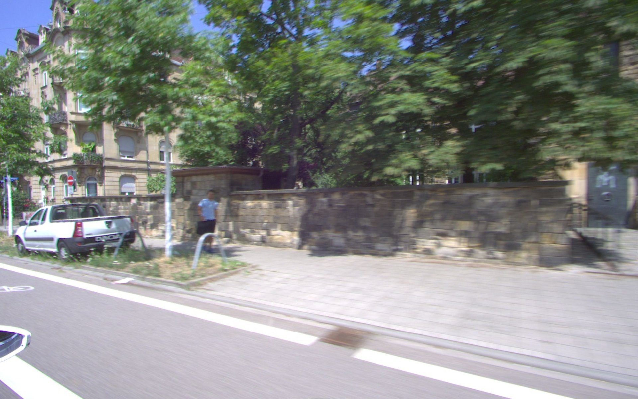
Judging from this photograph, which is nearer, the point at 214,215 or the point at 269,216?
the point at 214,215

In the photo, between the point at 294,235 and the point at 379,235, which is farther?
the point at 294,235

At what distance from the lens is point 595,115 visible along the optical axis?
19.3 ft

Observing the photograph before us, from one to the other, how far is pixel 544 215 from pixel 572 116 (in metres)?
1.85

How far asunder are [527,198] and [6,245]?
52.9ft

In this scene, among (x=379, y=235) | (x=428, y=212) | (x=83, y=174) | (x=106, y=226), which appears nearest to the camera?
(x=428, y=212)

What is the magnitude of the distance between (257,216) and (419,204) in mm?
5187

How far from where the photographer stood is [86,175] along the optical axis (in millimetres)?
29776

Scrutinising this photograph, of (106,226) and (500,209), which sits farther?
(106,226)

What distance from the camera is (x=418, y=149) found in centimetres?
750

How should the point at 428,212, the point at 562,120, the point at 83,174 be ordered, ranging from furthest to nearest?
the point at 83,174
the point at 428,212
the point at 562,120

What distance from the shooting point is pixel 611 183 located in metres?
11.2

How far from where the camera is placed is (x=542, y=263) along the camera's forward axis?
655 cm

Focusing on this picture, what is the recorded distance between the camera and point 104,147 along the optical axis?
98.5 ft

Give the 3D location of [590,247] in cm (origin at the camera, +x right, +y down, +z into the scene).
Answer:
(733, 108, 882)

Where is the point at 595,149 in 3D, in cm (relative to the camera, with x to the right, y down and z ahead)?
(481, -94, 569)

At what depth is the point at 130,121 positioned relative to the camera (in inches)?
296

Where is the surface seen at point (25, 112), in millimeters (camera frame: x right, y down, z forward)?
(-12009, -3638, 13305)

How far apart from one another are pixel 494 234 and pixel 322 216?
14.3ft

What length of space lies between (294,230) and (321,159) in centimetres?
1659

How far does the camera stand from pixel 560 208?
251 inches

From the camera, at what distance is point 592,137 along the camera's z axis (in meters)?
5.74

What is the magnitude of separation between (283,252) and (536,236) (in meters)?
6.11
